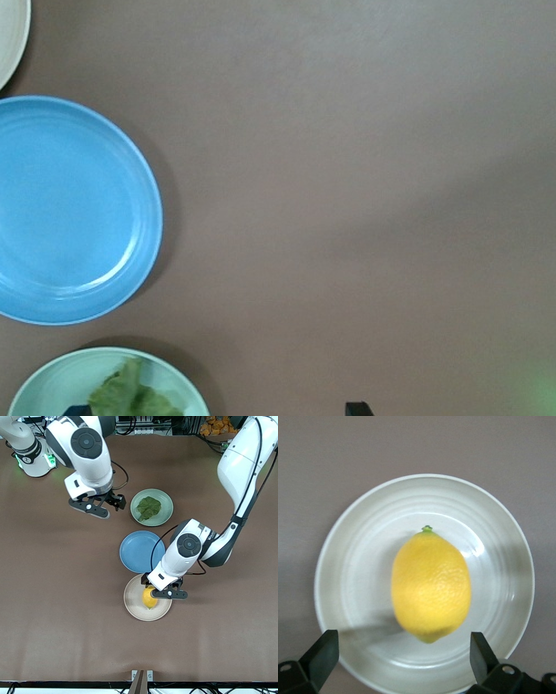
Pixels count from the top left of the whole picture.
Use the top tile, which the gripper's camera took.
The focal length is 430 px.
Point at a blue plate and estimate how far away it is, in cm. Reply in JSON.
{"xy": [42, 208], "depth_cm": 38.4}
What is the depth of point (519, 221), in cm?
42.7
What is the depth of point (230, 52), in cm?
36.8
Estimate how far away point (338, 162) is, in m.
0.399
